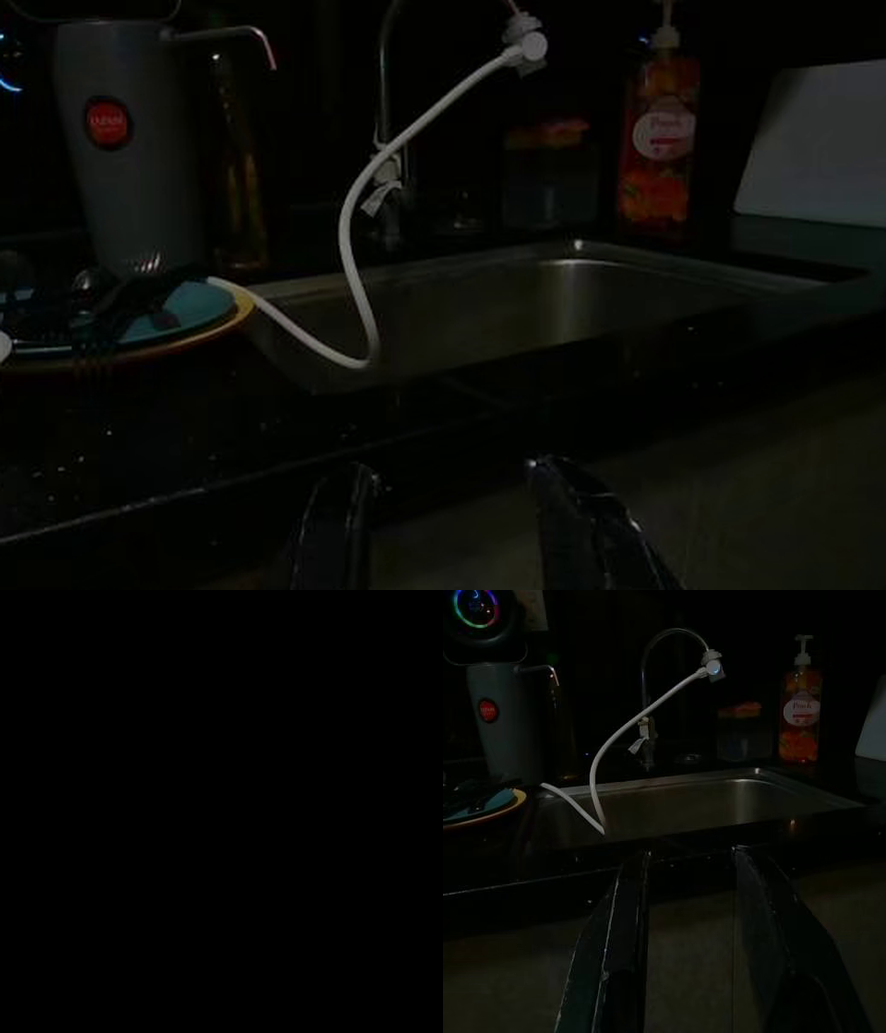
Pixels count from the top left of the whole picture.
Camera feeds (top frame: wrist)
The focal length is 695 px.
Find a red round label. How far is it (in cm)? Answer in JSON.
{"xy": [108, 120], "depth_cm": 61.6}
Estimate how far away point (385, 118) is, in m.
0.811
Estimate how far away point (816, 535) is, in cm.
60.1
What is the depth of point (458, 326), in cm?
86.8
